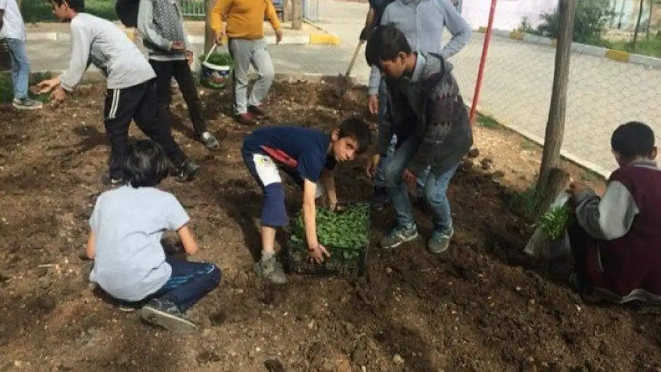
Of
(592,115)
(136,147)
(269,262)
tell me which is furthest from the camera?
(592,115)

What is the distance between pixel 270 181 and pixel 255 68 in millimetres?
2983

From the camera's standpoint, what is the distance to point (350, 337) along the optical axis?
2.77 m

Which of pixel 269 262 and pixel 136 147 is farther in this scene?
pixel 269 262

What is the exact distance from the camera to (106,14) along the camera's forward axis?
553 inches

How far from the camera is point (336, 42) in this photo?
13.0m

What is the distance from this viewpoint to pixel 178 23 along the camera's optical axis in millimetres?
4691

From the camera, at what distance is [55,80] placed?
3.80 metres

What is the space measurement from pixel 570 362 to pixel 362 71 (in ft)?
25.0

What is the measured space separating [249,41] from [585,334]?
4247 millimetres

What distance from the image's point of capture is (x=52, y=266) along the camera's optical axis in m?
3.23

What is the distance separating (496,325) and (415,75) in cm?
144

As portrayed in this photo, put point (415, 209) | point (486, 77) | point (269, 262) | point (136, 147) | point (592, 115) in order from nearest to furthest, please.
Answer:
point (136, 147) → point (269, 262) → point (415, 209) → point (592, 115) → point (486, 77)

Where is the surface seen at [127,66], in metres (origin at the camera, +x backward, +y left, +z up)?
(-3.96, 1.52, 0.90)

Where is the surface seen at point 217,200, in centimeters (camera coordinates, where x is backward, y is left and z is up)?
(-418, 90, -12)

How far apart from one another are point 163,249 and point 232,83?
13.2 feet

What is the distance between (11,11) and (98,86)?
129cm

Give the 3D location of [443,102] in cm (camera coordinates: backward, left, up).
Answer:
(-289, -62, 46)

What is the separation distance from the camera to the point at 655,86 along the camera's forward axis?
839 centimetres

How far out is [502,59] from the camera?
10734mm

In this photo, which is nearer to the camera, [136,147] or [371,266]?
[136,147]

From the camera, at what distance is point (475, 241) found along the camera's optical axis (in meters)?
3.75

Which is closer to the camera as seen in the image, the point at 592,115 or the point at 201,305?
the point at 201,305
